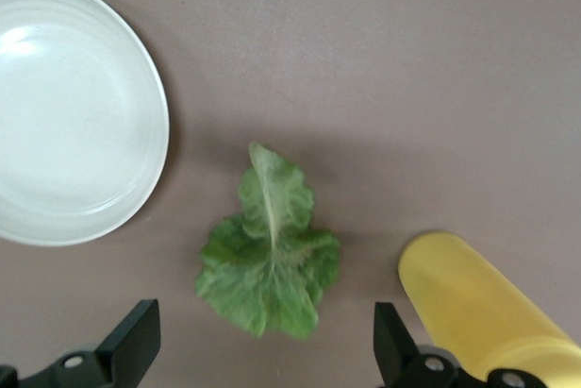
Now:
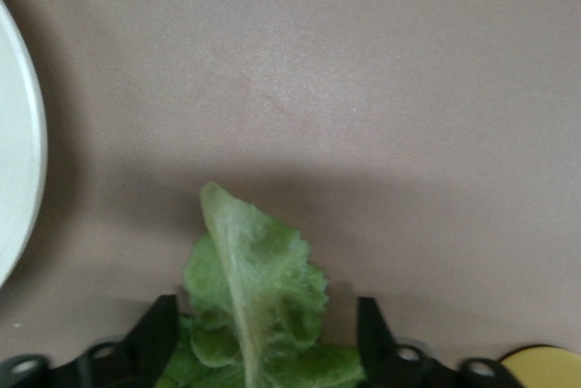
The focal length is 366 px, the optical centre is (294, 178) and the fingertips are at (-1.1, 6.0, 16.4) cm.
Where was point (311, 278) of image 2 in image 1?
[305, 191]
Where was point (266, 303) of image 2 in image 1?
[281, 203]
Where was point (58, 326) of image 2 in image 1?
[169, 219]
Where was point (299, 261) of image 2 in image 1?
[298, 182]
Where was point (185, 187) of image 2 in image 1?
[237, 143]
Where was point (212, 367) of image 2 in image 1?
[253, 239]
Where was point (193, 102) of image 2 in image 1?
[239, 96]
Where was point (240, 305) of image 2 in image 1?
[268, 202]
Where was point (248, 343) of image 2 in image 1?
[272, 222]
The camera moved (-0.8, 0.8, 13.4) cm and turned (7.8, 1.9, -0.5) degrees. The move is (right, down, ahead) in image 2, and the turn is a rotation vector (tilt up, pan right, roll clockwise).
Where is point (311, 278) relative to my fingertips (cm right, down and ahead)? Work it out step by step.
Same point in image 1: (305, 191)
Lens distortion: small
With the camera's turn undone = (305, 191) rotated by (-7.8, -1.9, 0.5) degrees = (293, 241)
Disparity in y = 241 - 278 = -37 px
Pixels from centre = 241 - 178 = 63 px
Depth = (focal length * move down - pixels from centre * move ahead) / disparity = (366 * 0.8 - 63 * 13.4) / (-37) = (292.8 - 844.2) / (-37) = -551.4 / (-37) = 14.9 cm
Right of the camera = (x - centre x) * depth / focal length = (311 - 294) * 14.9 / 366 = 0.7 cm
Down from the camera = (y - centre y) * depth / focal length = (278 - 178) * 14.9 / 366 = 4.1 cm
Offset = (right, down, depth) - fingertips = (0.7, 4.1, 14.9) - (-1.1, 6.0, 16.4) = (1.8, -1.9, -1.5) cm
Between the fingers? no
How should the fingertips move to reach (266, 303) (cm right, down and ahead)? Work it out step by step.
Same point in image 1: (281, 203)
Lens distortion: small
With the camera's turn undone = (281, 203) rotated by (-7.8, -1.9, 0.5) degrees = (268, 254)
Disparity in y = 254 - 303 = -49 px
Pixels from centre = 254 - 178 = 76 px
Depth = (focal length * move down - pixels from centre * move ahead) / disparity = (366 * 0.8 - 76 * 13.4) / (-49) = (292.8 - 1018.4) / (-49) = -725.6 / (-49) = 14.8 cm
Right of the camera = (x - centre x) * depth / focal length = (266 - 294) * 14.8 / 366 = -1.1 cm
Down from the camera = (y - centre y) * depth / focal length = (303 - 178) * 14.8 / 366 = 5.1 cm
Offset = (right, down, depth) - fingertips = (-1.1, 5.1, 14.8) - (-1.1, 6.0, 16.4) = (0.0, -0.9, -1.6) cm
Between the fingers? maybe
